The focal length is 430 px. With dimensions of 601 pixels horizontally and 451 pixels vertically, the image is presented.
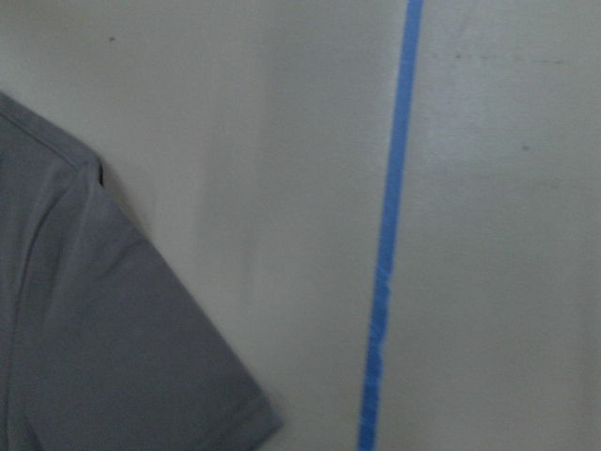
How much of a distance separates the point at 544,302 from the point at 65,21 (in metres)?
0.385

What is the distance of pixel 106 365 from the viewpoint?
276mm

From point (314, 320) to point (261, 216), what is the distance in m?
0.074

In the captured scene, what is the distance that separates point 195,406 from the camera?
263 millimetres

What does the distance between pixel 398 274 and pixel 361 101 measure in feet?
0.377

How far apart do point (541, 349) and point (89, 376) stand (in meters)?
0.273

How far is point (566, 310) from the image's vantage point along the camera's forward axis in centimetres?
24.5

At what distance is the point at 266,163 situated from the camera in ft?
0.939

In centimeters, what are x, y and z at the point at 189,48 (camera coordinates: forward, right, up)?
(31.1, -8.0, 12.6)

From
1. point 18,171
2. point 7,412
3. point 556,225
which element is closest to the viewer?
point 556,225

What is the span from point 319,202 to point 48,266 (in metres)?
0.189

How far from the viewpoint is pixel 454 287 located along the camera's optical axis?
255mm

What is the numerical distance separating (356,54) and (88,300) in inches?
9.50

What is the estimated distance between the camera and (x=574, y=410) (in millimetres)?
235

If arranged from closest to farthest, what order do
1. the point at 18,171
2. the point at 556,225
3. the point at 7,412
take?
the point at 556,225 → the point at 7,412 → the point at 18,171

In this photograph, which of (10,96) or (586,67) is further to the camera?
(10,96)

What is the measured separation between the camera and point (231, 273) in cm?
27.6

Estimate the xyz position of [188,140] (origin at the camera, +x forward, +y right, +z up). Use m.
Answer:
(0.297, -0.078, 0.057)

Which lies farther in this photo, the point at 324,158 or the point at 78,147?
the point at 78,147

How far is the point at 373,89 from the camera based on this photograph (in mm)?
285

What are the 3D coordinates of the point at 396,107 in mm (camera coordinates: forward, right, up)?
(280, 61, 75)

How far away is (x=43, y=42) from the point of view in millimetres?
329

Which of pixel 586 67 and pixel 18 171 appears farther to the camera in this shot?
pixel 18 171
